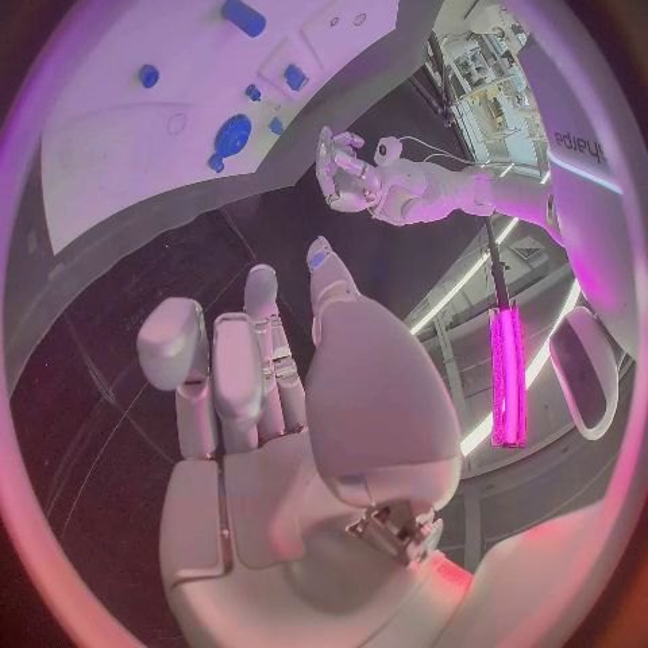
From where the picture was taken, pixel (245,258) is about 30.4in away.
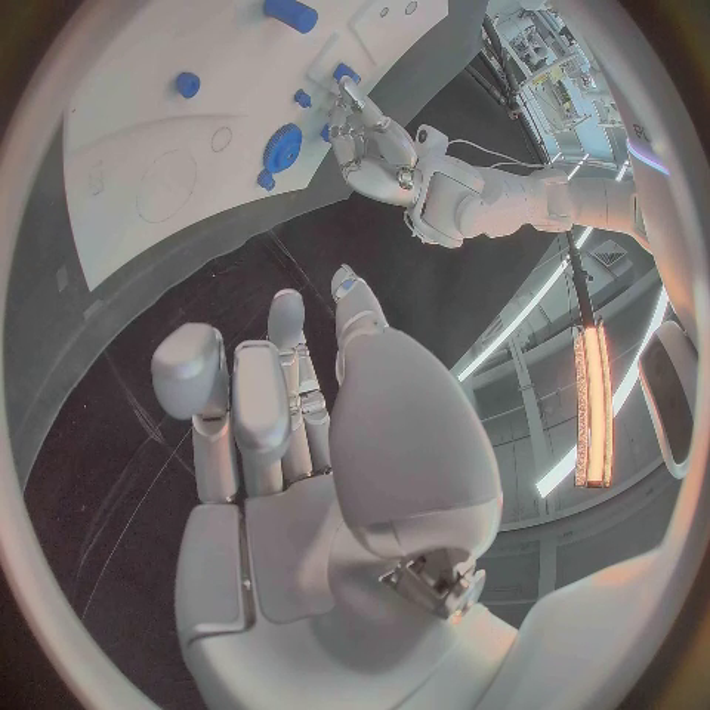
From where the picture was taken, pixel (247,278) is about 27.3in away.
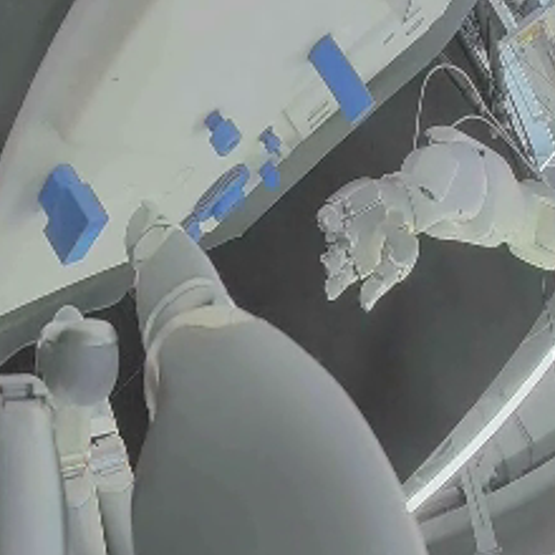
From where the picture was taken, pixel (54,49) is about 2.7in away.
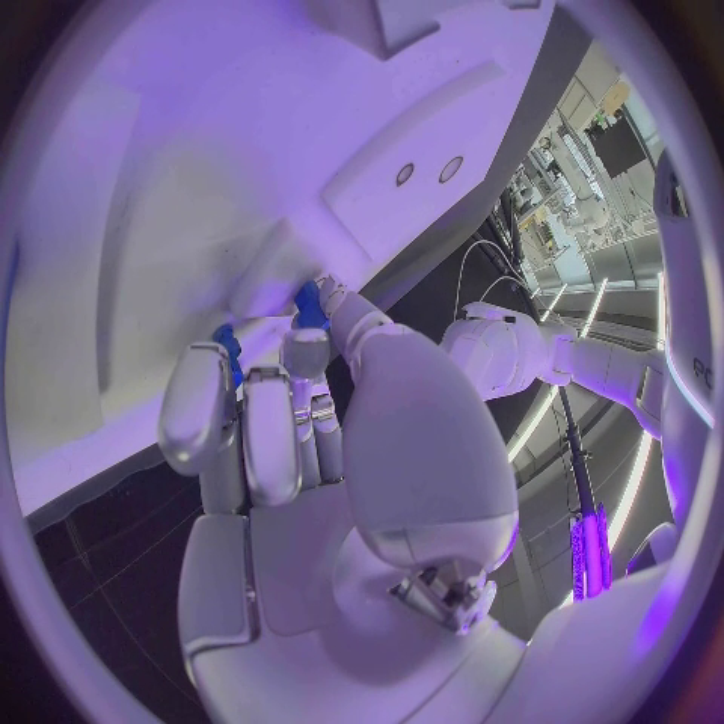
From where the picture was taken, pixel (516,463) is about 81.2in away.
